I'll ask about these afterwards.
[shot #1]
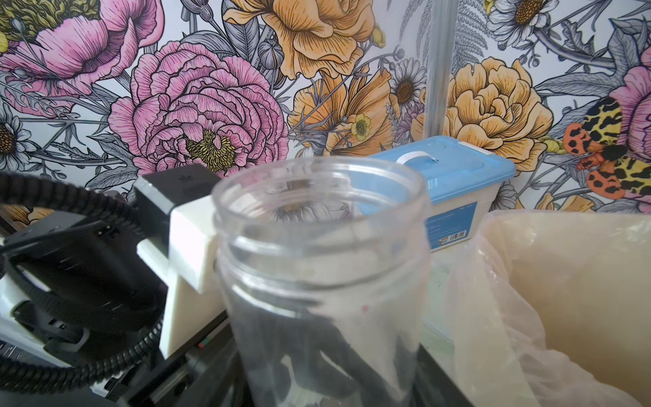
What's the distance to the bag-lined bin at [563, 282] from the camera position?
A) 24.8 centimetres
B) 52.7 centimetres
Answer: A
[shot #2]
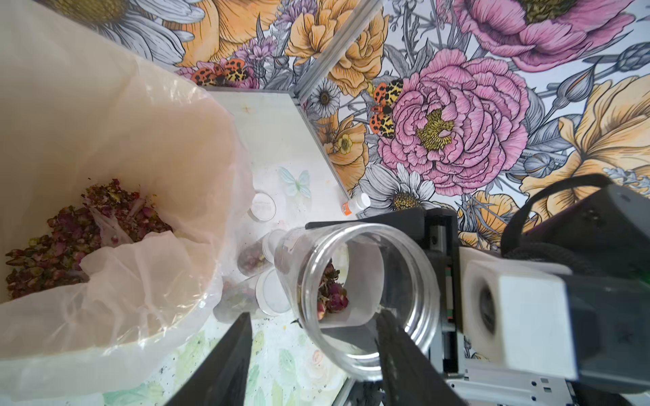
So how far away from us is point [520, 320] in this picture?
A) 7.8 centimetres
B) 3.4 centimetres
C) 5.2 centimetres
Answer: A
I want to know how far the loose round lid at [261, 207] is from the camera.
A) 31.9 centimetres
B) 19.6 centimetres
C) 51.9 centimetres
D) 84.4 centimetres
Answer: C
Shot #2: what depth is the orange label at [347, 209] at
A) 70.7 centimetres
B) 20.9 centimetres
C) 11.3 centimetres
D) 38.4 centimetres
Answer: A
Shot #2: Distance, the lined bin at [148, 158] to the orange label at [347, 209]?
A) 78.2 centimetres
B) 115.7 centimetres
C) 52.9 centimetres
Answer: C
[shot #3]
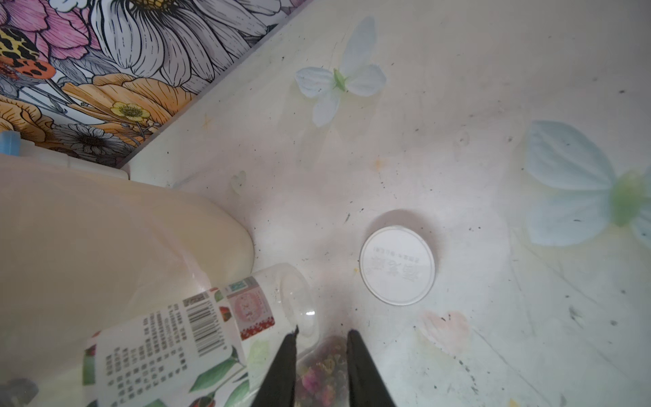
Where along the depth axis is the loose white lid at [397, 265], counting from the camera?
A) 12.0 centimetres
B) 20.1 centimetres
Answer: B
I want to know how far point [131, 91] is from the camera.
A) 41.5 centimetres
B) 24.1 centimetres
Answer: A
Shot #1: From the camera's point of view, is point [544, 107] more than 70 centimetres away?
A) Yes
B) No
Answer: B
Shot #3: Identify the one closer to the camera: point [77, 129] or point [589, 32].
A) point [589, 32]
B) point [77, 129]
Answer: A
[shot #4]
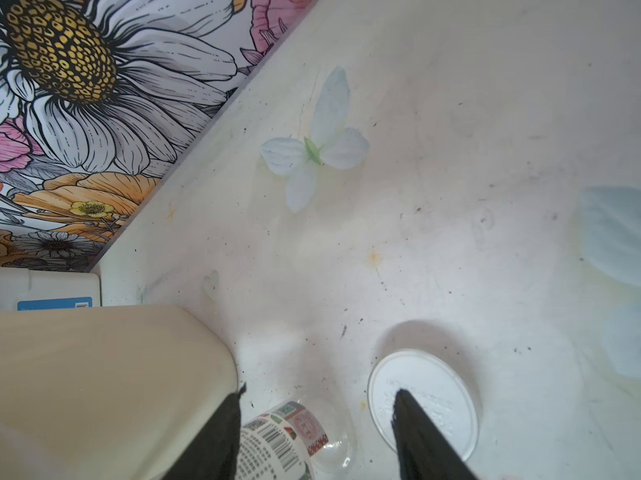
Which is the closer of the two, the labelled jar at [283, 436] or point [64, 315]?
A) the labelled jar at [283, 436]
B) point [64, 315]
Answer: A
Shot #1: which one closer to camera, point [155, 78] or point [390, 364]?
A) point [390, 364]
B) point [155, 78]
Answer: A
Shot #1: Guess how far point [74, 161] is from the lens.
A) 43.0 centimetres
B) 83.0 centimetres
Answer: A
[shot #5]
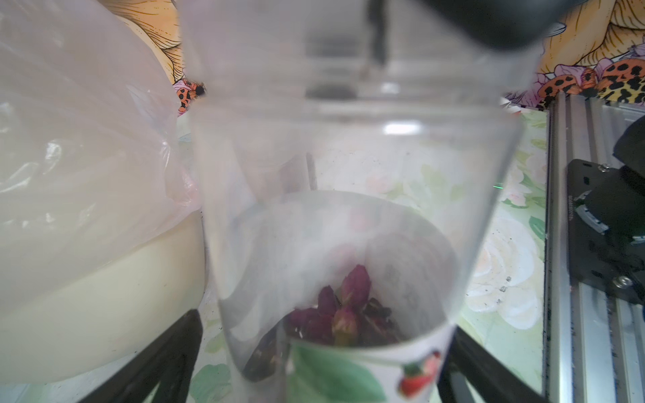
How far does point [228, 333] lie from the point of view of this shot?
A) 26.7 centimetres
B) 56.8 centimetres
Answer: A
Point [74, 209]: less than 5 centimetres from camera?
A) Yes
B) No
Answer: B
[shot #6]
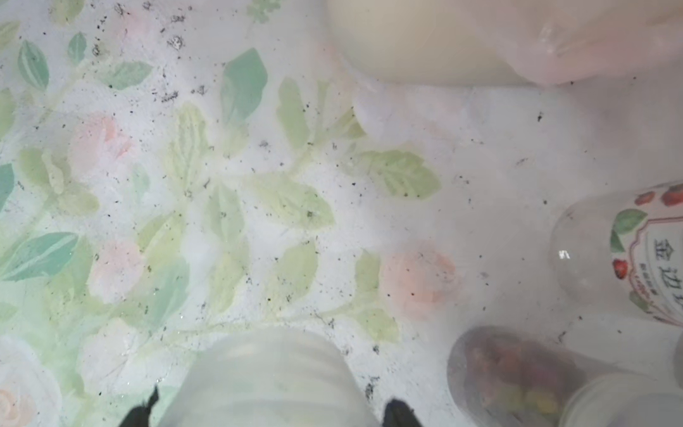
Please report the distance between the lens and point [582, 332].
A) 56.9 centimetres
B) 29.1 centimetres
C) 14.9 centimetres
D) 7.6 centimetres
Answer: B
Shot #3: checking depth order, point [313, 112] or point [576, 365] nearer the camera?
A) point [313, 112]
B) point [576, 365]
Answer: B
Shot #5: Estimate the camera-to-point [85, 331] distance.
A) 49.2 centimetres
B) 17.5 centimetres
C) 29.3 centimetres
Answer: B
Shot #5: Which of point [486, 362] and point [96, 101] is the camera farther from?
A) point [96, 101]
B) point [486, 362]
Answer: A
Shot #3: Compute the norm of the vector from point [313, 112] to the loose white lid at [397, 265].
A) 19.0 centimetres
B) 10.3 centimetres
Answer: A
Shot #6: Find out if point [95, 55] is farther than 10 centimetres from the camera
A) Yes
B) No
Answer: A
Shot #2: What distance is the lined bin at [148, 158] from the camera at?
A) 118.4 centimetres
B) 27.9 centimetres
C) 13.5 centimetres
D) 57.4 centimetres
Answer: B
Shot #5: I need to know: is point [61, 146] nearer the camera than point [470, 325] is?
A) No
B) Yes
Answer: B
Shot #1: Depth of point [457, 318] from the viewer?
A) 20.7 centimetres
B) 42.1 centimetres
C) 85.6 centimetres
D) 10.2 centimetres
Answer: A
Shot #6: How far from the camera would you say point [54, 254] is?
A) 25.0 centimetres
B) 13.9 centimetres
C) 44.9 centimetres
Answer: A
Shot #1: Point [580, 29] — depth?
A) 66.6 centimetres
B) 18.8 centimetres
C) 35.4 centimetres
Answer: C
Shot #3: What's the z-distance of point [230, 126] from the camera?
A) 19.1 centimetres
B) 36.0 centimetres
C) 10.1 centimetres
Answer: B
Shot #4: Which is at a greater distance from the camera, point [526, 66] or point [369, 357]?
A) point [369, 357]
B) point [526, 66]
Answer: A
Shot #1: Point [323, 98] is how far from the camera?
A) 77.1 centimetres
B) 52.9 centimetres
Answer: B
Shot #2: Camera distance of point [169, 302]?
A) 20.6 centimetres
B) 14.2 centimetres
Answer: B
